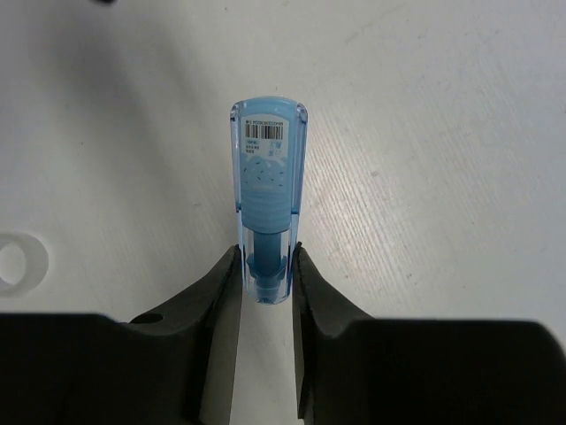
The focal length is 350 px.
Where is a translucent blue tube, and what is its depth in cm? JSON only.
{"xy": [266, 181], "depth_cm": 12.3}
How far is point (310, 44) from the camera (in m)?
0.297
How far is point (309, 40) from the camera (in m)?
0.297
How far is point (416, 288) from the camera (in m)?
0.289
